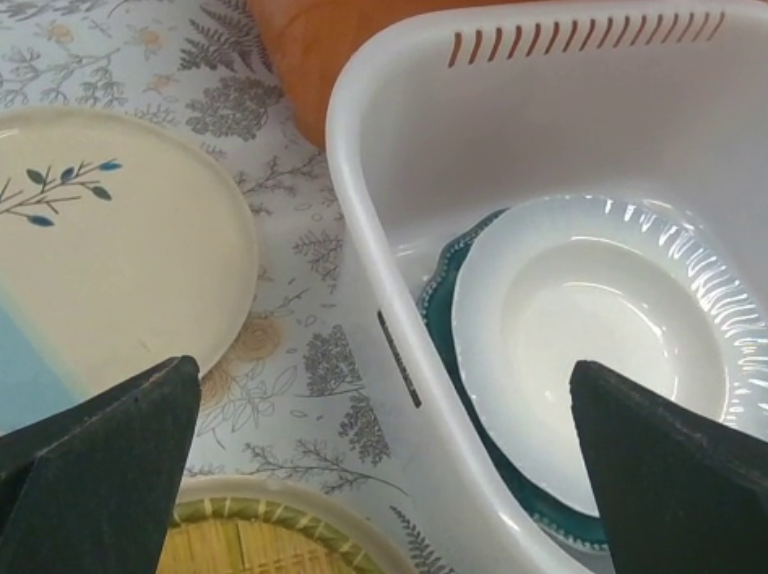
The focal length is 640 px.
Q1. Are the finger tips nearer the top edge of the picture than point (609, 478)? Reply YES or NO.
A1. YES.

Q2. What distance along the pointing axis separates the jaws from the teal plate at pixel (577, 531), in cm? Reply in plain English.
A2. Moving straight along its axis, the tool tip reaches the level of the teal plate after 2.4 centimeters.

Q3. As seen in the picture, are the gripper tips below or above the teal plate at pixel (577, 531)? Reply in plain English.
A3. In the picture, the gripper tips are above the teal plate at pixel (577, 531).

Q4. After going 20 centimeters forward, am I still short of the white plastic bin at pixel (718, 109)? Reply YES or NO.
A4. YES

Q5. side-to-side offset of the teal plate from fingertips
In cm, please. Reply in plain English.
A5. The horizontal offset in the image from the tool tip to the teal plate is 8.8 centimeters right.

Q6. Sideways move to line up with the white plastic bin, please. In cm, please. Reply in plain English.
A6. Measured sideways from the fingers, the position of the white plastic bin is 21.4 centimeters right.

